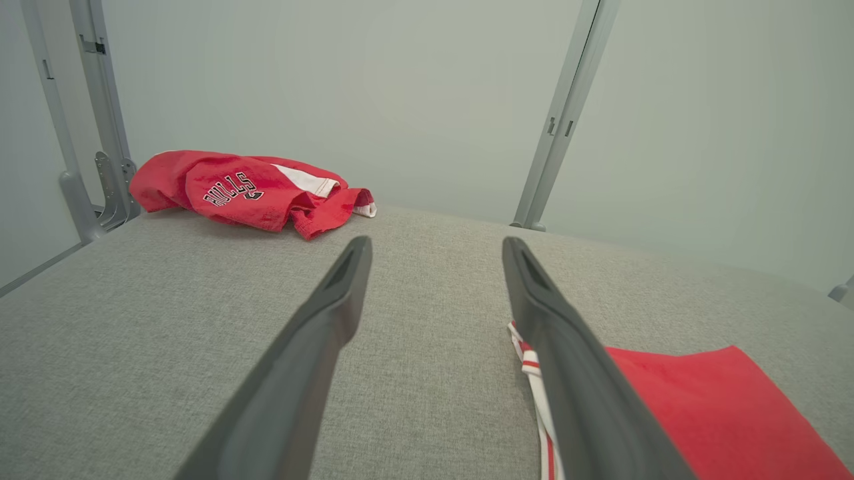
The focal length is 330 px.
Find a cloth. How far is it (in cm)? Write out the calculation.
Position in the image: (250, 191)
Edges: (138, 171), (375, 213)
Apparent size = √((375 - 138)² + (213 - 171)²) = 241 px
True size ≈ 28.0 cm
Depth = focal length × true size / apparent size = 330 × 28.0 / 241 = 38.3 cm
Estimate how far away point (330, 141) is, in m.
0.67
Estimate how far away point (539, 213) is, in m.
0.73
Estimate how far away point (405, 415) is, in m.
0.21
